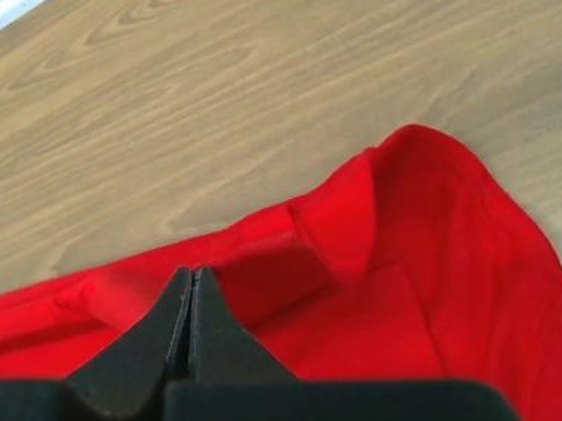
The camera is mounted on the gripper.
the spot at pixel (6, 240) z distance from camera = 45 cm
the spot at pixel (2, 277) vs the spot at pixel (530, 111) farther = the spot at pixel (2, 277)
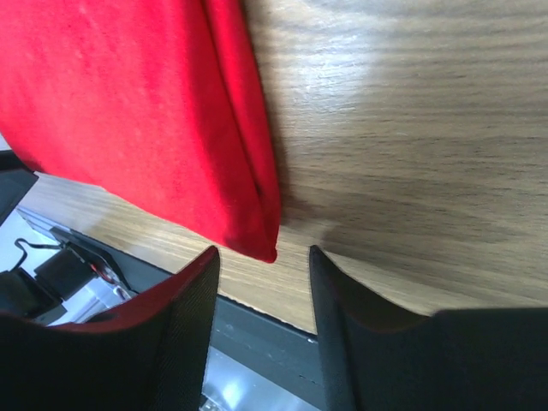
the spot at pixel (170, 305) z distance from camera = 8 cm
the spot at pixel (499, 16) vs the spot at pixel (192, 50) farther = the spot at pixel (192, 50)
